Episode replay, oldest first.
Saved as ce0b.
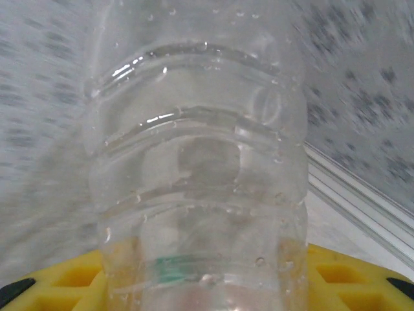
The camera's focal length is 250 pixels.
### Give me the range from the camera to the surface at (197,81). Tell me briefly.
Somewhere near 16.6 centimeters.

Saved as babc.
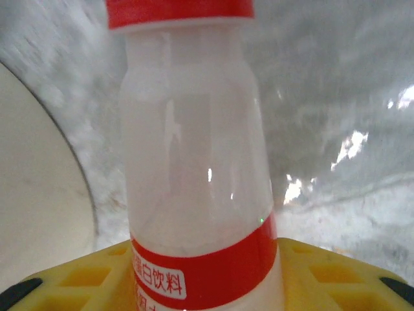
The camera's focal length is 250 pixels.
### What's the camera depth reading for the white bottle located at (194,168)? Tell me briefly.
6.0 centimeters, roughly.

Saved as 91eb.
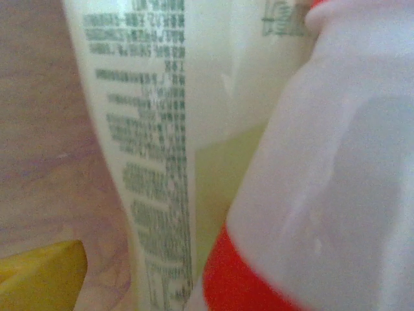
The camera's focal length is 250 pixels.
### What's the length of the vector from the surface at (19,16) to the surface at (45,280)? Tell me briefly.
It's about 22.0 centimeters.

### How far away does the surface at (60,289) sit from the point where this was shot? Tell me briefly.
Close to 8.0 centimeters.

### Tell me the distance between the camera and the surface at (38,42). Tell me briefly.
Close to 20.3 centimeters.

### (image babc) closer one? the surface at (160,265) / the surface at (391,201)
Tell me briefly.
The surface at (160,265) is nearer.

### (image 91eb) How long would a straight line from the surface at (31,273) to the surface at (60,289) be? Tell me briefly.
approx 1.6 centimeters

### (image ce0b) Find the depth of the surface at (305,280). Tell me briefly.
Approximately 6.2 centimeters.

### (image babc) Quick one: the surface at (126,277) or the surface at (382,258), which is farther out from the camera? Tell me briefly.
The surface at (382,258), I'd say.

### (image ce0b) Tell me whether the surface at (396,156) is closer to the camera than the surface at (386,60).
no

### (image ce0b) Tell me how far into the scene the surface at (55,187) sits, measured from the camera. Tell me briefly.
About 43.7 centimeters from the camera.

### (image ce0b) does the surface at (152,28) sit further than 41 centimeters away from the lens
no

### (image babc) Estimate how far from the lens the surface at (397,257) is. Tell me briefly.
Its depth is about 11.8 centimeters.

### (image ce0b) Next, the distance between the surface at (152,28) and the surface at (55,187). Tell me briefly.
roughly 37.7 centimeters

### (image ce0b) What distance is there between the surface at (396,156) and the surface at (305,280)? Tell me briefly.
Straight line: 25.7 centimeters.

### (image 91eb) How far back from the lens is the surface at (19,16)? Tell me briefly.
Maybe 19.9 centimeters.

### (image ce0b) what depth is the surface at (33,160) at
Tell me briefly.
Looks like 49.3 centimeters.

